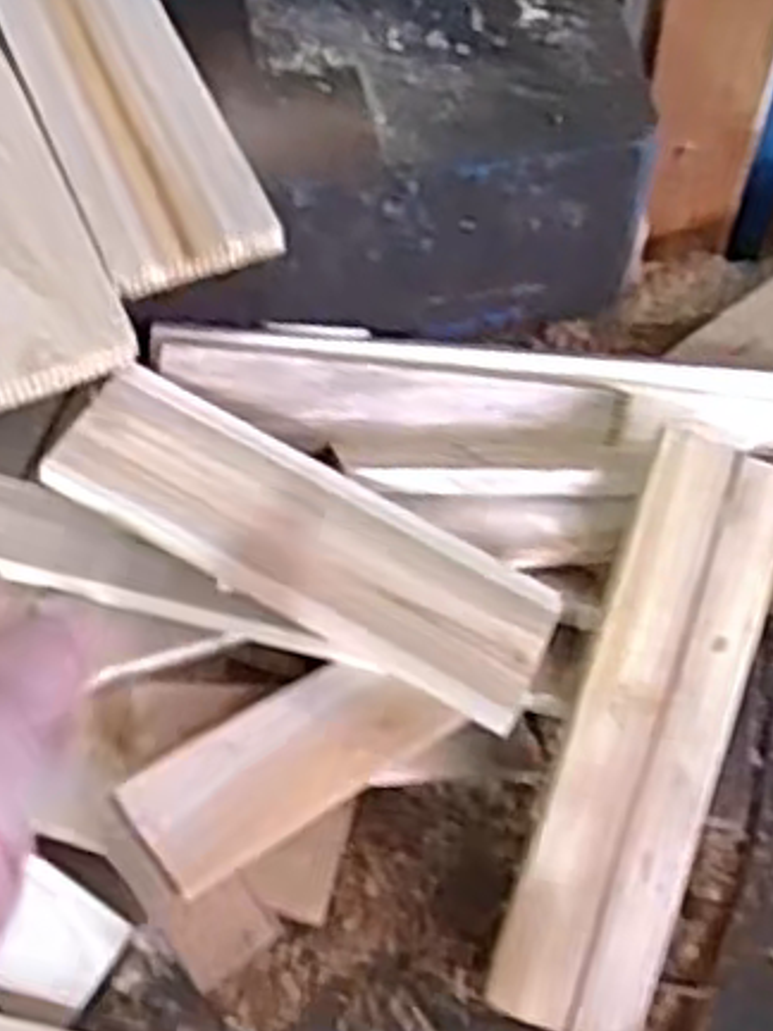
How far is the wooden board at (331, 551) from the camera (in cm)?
66.0
